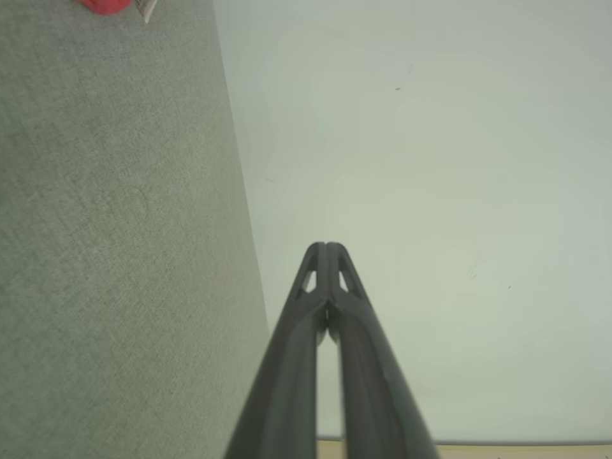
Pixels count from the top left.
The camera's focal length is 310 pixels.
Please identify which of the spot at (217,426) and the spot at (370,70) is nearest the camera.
It looks like the spot at (217,426) is nearer.
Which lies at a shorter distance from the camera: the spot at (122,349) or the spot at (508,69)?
The spot at (122,349) sits closer.
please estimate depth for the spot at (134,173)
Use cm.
It's 19.3 centimeters away.
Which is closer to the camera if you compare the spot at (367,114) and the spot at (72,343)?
It's the spot at (72,343).
